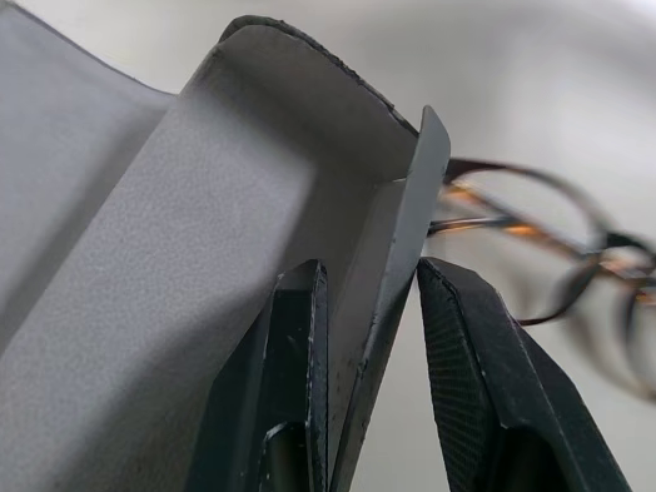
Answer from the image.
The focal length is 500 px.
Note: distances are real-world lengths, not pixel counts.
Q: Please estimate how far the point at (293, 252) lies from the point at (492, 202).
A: About 95 mm
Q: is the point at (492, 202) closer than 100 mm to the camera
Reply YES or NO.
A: NO
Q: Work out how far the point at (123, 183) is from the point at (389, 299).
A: About 58 mm
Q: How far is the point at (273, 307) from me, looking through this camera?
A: About 76 mm
